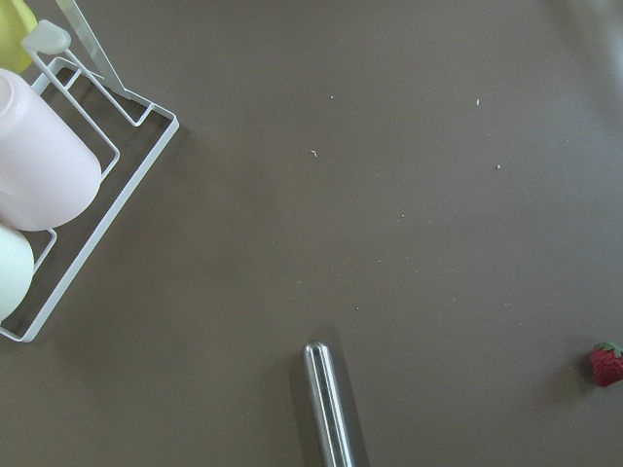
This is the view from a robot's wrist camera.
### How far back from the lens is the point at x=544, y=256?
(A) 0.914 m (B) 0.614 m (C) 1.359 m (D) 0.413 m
(D)

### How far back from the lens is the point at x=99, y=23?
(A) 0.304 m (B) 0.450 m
(B)

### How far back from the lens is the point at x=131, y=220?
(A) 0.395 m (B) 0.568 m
(A)

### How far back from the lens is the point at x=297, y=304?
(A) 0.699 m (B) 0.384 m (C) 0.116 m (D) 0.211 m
(B)

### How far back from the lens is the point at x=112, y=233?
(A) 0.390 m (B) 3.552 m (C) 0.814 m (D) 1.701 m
(A)

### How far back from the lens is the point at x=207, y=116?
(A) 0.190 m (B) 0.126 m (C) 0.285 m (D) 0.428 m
(D)

